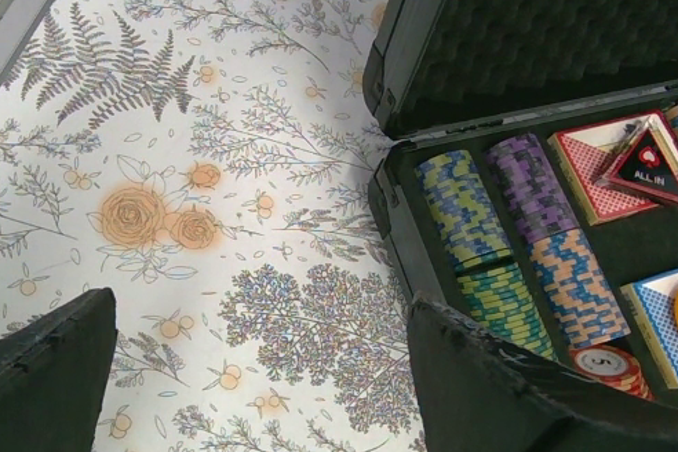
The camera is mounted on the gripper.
Prompt: Determine the axial distance between the fingertips and the case at (x=590, y=4).
Response: Roughly 249 mm

Prompt: Side of the case at (x=590, y=4) with respect to the end effector: left or right?
Response: Right

